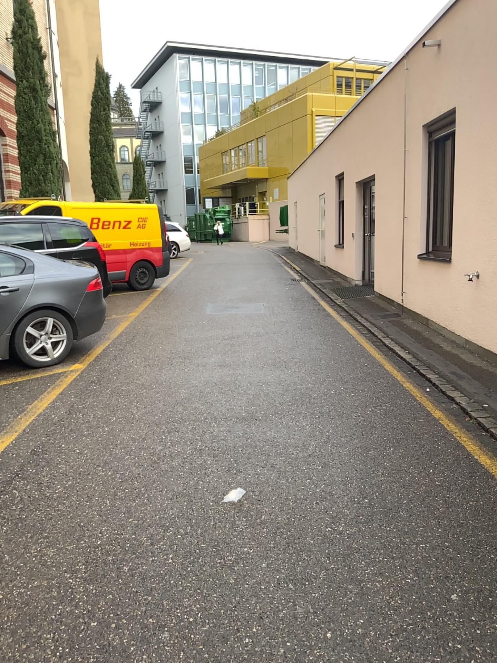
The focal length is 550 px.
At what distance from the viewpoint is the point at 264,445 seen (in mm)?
3801

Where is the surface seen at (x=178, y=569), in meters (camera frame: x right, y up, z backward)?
(-0.31, -1.11, -2.49)

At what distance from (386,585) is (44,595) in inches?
57.2

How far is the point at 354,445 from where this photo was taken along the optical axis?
3812 millimetres

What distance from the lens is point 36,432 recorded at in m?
4.06

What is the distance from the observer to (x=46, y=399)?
184 inches

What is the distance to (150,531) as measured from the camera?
2.79 metres

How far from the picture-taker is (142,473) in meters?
3.39

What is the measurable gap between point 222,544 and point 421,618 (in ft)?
3.13

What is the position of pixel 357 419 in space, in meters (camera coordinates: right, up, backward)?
(0.85, -0.74, -4.28)

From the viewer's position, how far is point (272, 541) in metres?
2.70

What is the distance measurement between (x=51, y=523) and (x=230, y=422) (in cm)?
161

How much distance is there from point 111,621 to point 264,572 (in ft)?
2.22

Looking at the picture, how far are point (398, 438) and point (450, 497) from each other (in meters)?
0.84

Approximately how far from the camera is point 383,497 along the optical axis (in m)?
3.12

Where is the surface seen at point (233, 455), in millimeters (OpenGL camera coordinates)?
(-95, -866, -3639)

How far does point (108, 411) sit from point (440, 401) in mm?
2758

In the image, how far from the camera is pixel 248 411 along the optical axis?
4.40 meters
